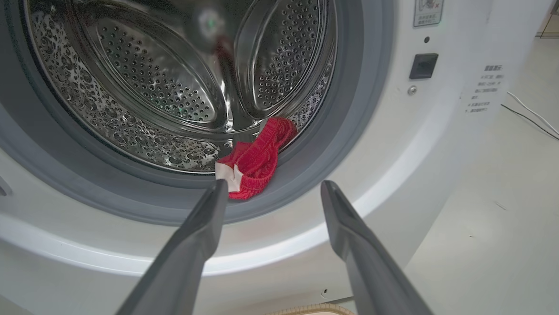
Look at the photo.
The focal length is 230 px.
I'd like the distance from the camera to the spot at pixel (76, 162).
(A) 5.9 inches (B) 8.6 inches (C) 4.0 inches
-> (B) 8.6 inches
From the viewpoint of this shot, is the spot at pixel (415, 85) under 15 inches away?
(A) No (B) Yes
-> (B) Yes
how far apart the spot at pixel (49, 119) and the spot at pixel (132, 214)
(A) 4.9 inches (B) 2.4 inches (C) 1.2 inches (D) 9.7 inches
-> (A) 4.9 inches
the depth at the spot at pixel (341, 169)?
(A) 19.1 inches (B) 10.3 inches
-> (B) 10.3 inches
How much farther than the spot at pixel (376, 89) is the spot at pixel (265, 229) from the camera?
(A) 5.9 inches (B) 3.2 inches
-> (B) 3.2 inches
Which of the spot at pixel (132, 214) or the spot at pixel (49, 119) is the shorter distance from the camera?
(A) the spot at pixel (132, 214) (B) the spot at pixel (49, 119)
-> (B) the spot at pixel (49, 119)
